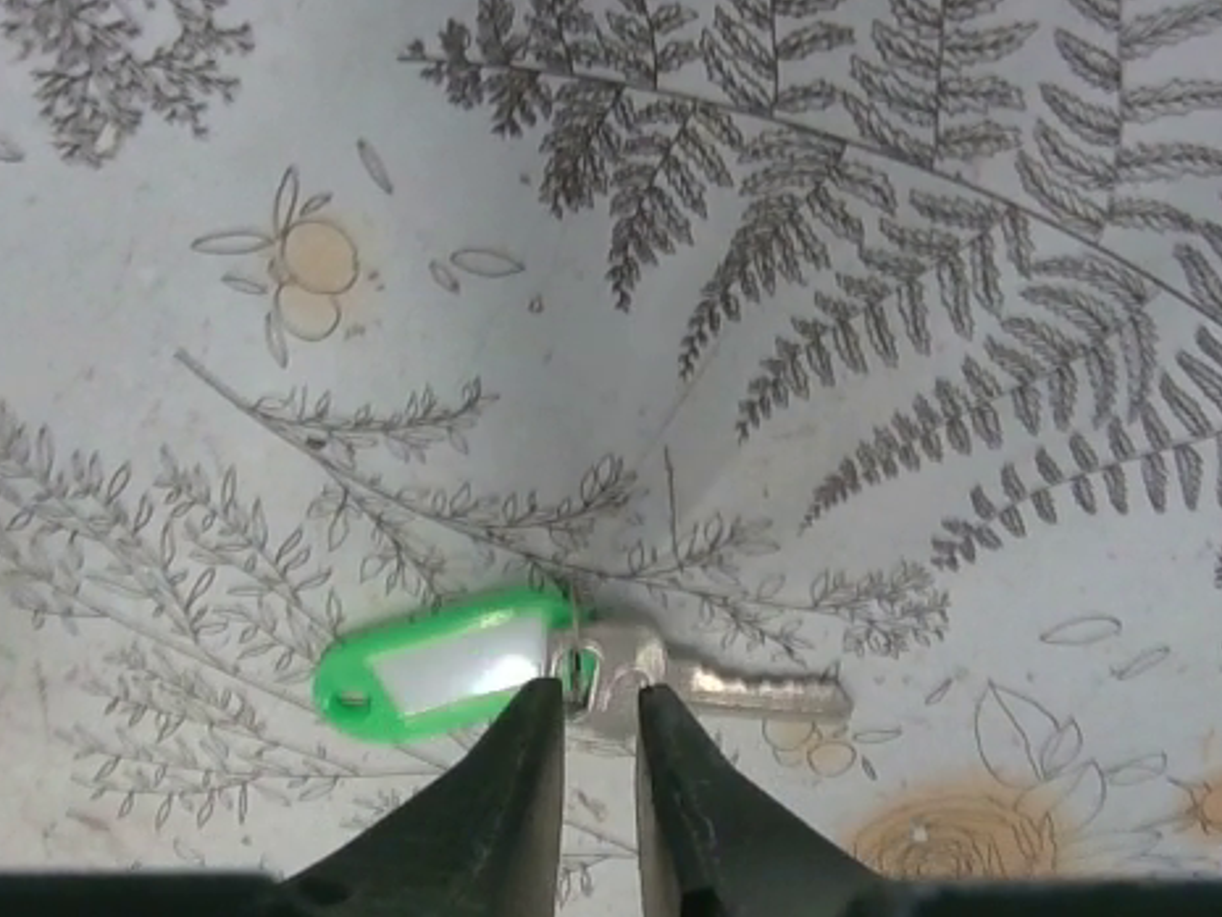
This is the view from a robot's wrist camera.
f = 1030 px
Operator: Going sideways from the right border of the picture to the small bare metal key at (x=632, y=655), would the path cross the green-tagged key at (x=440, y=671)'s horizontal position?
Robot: no
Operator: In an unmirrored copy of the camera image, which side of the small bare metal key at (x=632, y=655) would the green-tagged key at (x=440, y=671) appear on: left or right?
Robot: left
